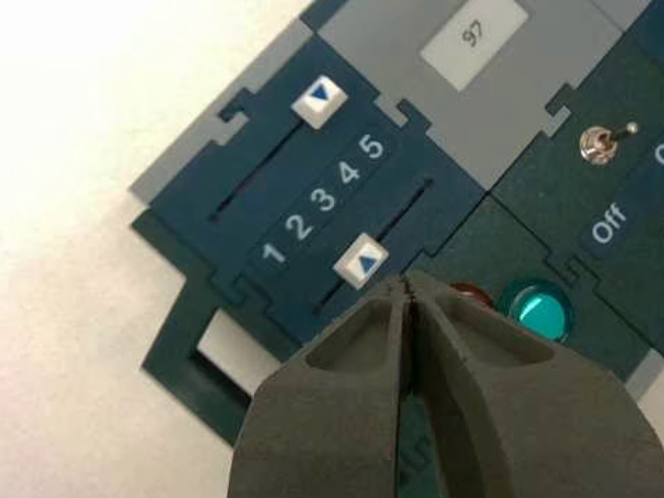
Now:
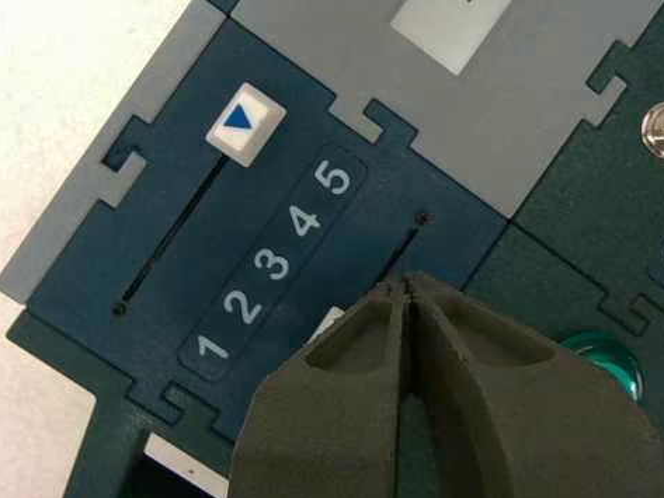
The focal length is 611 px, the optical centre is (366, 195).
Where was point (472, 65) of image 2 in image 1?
[470, 86]
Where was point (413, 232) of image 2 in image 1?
[421, 190]
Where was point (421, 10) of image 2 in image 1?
[441, 47]
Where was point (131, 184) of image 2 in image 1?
[235, 132]
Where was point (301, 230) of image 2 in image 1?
[345, 179]
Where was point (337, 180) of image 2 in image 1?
[374, 148]
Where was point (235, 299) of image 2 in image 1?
[294, 220]
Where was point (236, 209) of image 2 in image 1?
[304, 159]
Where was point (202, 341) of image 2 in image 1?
[267, 248]
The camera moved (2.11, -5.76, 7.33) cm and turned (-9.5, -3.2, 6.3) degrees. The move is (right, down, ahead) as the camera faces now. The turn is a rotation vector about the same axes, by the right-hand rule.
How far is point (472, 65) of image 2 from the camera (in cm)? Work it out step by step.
In image 1: (470, 86)
Lens distortion: small
With the camera's turn undone = (470, 86) rotated by (9.5, 3.2, -6.3) degrees = (492, -38)
Parallax in y = -38 - 65 = -103 px
Pixels from centre = -38 - 195 = -233 px
Depth = (focal length * move down - pixels from centre * move ahead) / parallax = (611 * (-5.76) - (-233) * 7.33) / (-103) = (-3519.36 - (-1707.89)) / (-103) = -1811.47 / (-103) = 17.6 cm
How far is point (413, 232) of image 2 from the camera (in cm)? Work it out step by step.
In image 1: (421, 190)
Lens distortion: small
With the camera's turn undone = (421, 190) rotated by (9.5, 3.2, -6.3) degrees = (450, 79)
Parallax in y = 79 - 232 = -153 px
Pixels from centre = 79 - 195 = -116 px
Depth = (focal length * move down - pixels from centre * move ahead) / parallax = (611 * (-5.76) - (-116) * 7.33) / (-153) = (-3519.36 - (-850.28)) / (-153) = -2669.08 / (-153) = 17.4 cm
